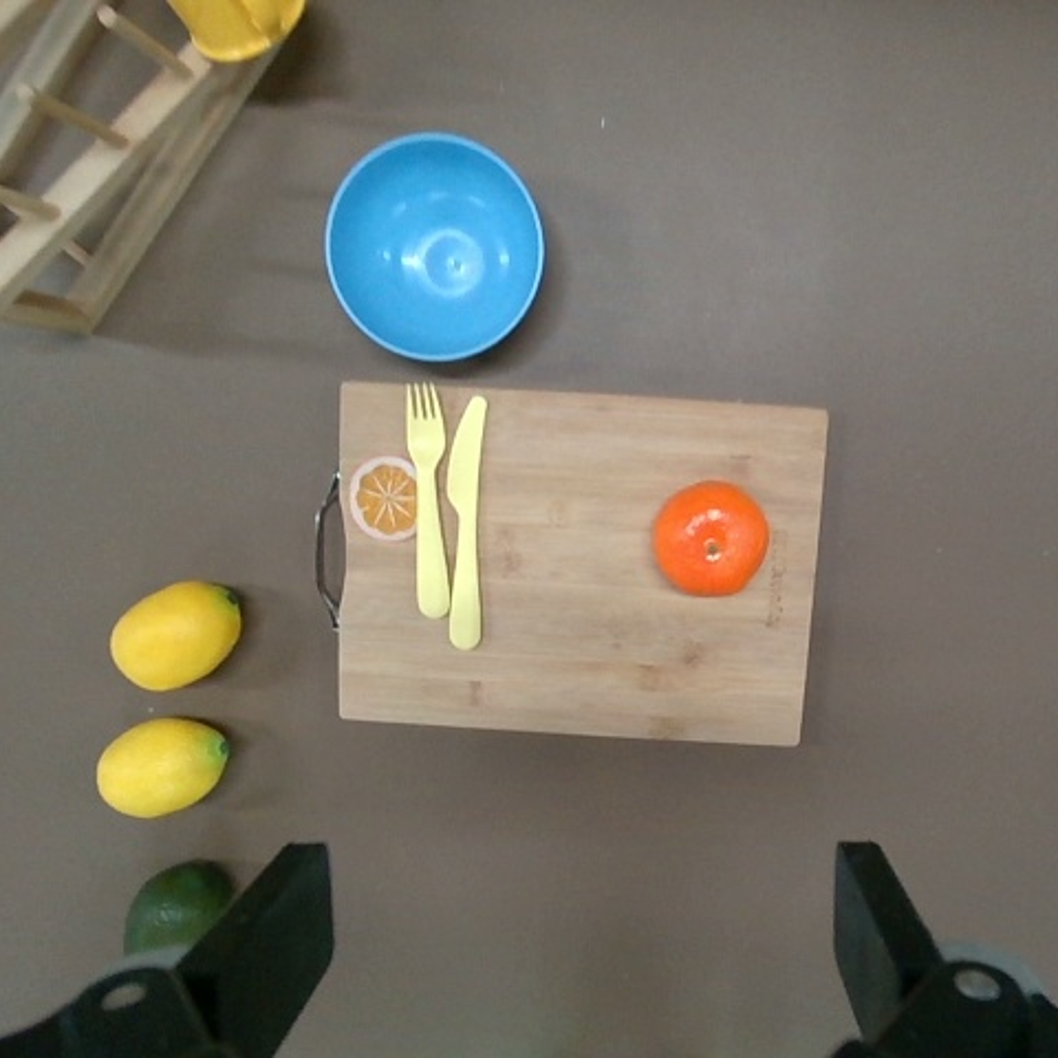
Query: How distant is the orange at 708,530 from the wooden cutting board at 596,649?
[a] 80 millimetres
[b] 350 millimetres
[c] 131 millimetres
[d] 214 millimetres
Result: [c]
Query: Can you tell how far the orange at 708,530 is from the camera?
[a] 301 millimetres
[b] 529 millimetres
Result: [b]
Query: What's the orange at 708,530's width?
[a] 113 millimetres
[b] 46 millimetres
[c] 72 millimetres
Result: [c]
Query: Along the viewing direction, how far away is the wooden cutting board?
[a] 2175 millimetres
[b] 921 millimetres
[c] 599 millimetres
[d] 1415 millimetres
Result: [c]
